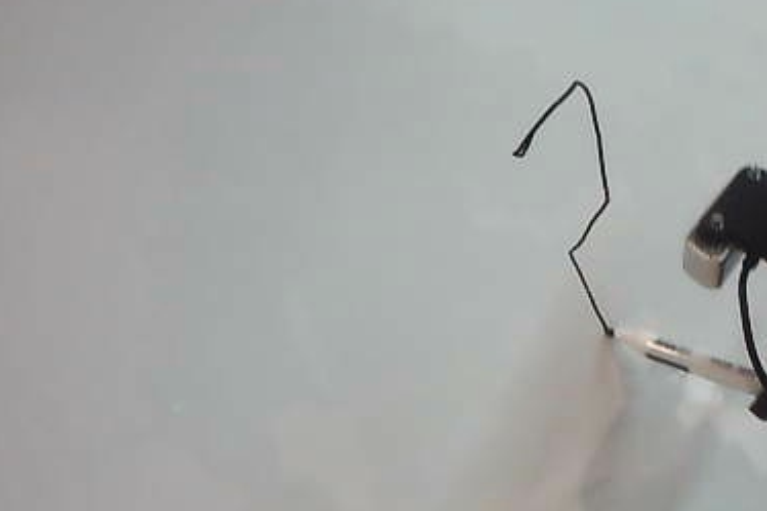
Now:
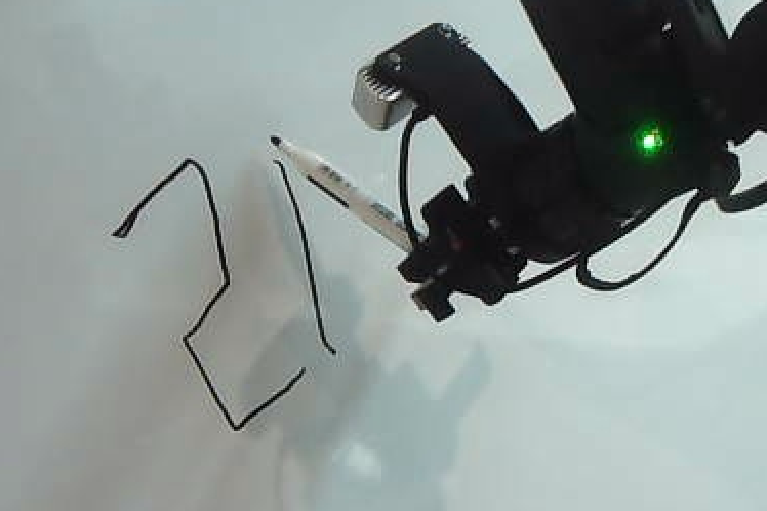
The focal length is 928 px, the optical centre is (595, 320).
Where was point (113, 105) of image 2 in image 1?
[511, 32]
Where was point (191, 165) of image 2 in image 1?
[576, 86]
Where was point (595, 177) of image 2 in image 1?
moved
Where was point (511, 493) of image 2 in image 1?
out of view
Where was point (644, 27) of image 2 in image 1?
moved
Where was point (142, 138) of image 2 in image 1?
[535, 62]
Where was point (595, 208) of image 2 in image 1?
moved
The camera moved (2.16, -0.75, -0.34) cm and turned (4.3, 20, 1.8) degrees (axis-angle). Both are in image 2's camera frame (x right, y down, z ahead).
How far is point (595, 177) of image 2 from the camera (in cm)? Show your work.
Same point in image 1: it moved, so can't triangulate
Depth by eye ≈ 40.8 cm
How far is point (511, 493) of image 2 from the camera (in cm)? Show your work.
Same point in image 1: out of view, so can't triangulate
Depth by eye ≈ 65.4 cm
